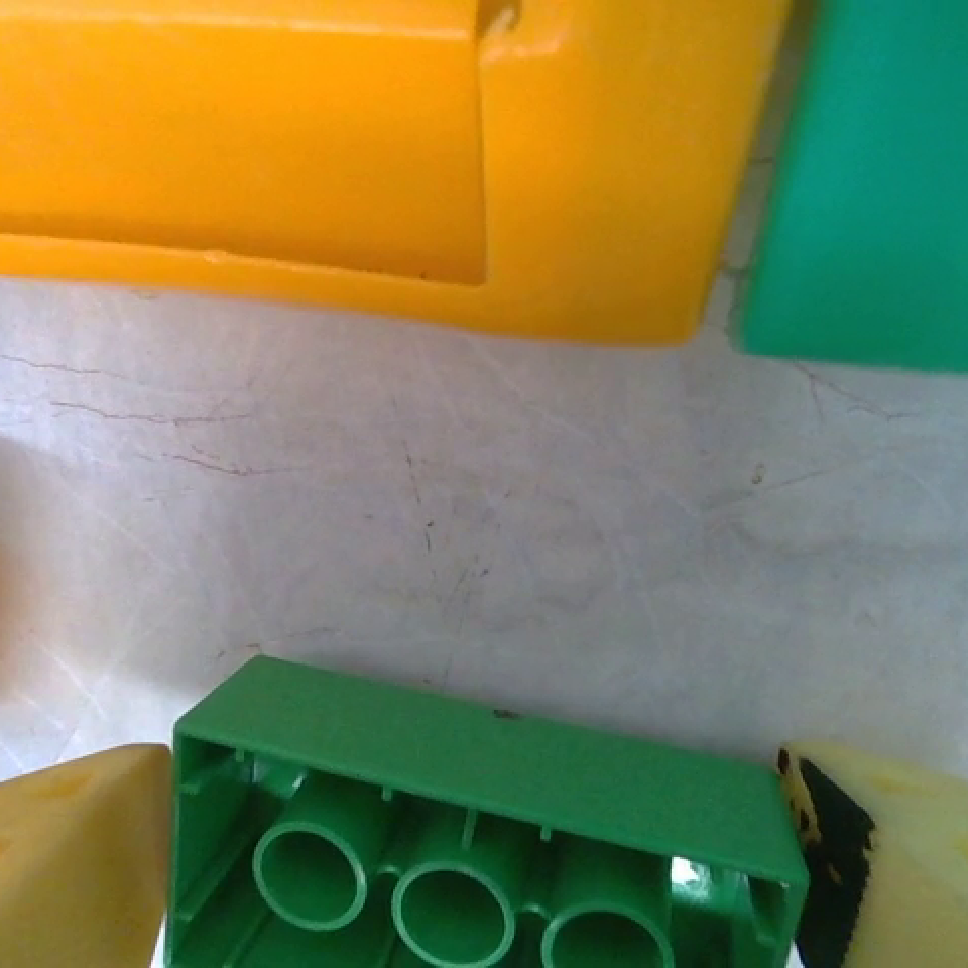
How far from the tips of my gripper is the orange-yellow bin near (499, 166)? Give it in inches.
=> 2.8 in
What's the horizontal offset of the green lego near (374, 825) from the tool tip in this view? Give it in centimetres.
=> Left: 1.1 cm
